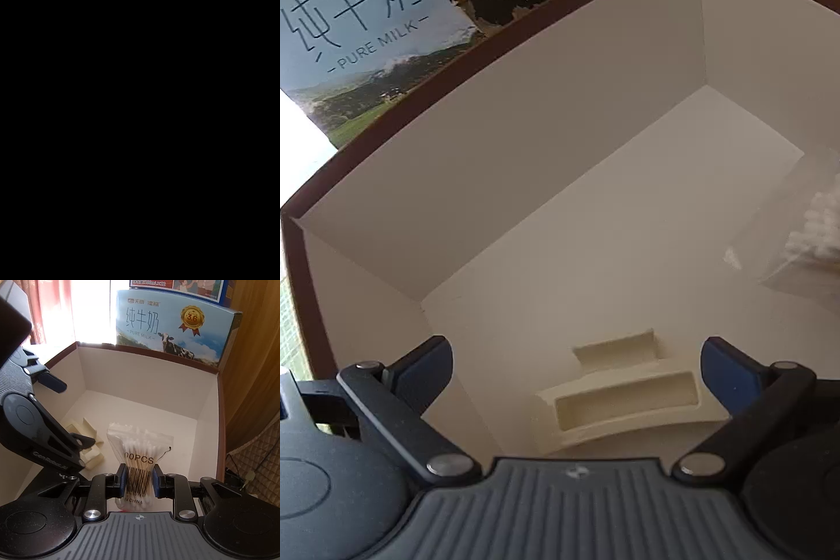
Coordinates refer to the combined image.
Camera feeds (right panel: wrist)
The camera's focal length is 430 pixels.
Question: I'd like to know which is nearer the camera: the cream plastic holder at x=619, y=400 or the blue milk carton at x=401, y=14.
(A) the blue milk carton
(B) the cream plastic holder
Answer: B

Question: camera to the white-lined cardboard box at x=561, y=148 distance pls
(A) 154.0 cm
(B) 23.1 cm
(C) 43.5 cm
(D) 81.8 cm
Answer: B

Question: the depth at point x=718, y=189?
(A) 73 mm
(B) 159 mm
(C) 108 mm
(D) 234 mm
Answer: D

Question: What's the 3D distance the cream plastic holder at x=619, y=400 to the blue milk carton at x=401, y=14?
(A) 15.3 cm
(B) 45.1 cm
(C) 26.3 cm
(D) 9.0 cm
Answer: C

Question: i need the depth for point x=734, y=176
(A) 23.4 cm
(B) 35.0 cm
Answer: A

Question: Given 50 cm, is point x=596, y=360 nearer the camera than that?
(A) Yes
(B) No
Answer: A

